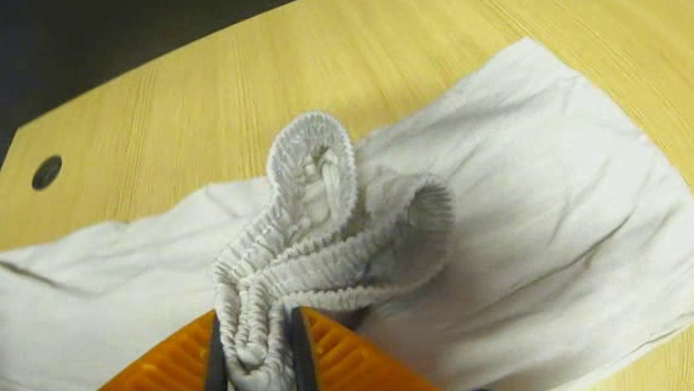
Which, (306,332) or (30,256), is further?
(30,256)

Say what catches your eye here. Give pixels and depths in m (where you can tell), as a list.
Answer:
- trousers (558, 210): 0.179 m
- bunched elastic waist (316, 222)

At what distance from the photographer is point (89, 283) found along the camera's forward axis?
0.805 feet

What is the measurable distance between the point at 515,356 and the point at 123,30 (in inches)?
20.21

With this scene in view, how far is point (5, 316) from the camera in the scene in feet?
0.770

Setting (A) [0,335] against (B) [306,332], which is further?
(A) [0,335]

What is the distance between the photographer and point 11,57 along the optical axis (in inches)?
12.87

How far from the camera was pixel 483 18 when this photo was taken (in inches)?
13.56

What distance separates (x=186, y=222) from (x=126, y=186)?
110mm

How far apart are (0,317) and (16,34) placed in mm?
376

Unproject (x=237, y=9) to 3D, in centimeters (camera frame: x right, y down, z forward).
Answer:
(-12.6, -26.1, 41.5)

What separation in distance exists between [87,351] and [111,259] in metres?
0.086

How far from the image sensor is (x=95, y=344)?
0.714 feet

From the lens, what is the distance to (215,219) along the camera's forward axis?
0.844ft

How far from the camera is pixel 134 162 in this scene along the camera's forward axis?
0.335 m

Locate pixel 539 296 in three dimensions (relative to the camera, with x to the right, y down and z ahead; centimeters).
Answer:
(9.2, 5.5, 16.1)

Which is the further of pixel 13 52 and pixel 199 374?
pixel 13 52

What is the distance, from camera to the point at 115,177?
1.072ft
